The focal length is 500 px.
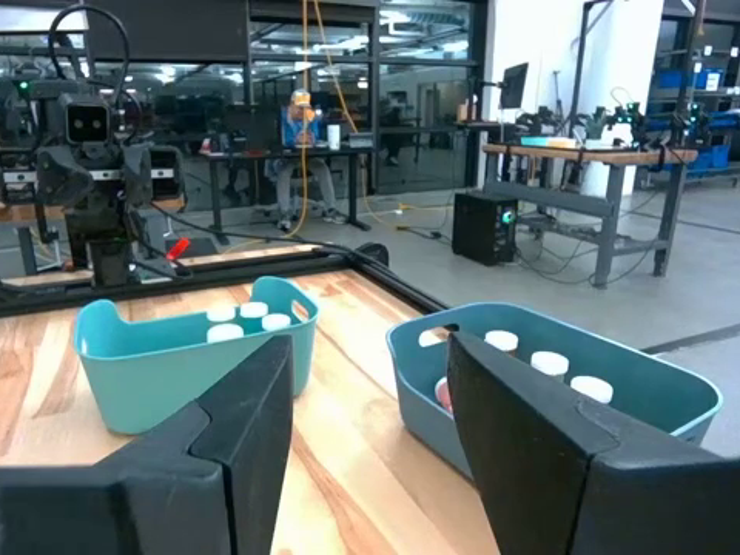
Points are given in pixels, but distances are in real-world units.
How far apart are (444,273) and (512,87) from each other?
155.5 cm

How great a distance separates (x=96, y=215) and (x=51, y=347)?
18.9 centimetres

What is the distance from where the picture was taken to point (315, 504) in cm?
32.1

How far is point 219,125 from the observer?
12.336 feet

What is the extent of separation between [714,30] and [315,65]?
3.944 meters

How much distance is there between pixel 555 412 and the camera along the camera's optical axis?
0.244 ft

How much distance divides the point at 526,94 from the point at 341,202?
1790 mm

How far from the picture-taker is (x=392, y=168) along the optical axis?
5067mm

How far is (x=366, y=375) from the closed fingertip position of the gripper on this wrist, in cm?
38.3

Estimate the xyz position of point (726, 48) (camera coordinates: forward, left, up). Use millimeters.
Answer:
(5175, -3524, 2270)

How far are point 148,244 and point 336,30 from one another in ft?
14.108

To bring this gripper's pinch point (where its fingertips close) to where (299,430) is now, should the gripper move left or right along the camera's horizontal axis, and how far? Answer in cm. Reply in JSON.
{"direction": "left", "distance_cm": 5.9}

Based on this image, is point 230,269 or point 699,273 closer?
point 230,269

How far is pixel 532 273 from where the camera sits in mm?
3350

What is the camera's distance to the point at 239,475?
0.063m

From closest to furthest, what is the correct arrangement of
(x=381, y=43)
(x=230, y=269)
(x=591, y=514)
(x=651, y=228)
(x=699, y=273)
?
(x=591, y=514)
(x=230, y=269)
(x=699, y=273)
(x=651, y=228)
(x=381, y=43)

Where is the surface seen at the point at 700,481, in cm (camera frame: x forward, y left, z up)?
(4.9, -3.1, -1.9)

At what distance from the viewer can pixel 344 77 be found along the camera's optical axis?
452.3 centimetres

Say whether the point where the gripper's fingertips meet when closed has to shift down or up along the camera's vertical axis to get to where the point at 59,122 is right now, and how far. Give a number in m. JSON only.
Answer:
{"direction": "up", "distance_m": 0.190}

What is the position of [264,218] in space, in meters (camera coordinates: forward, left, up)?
(4.520, 0.972, 0.542)

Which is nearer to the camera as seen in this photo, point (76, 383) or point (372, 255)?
point (76, 383)

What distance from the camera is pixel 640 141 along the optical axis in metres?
3.024

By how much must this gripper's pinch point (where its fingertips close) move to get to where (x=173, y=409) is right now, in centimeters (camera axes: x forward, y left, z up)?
(27.7, 15.9, -8.7)

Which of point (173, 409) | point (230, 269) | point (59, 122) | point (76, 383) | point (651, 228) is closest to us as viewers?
point (173, 409)

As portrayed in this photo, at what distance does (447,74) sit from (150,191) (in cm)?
496.8

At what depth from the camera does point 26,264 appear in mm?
2289

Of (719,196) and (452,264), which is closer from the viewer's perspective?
(452,264)
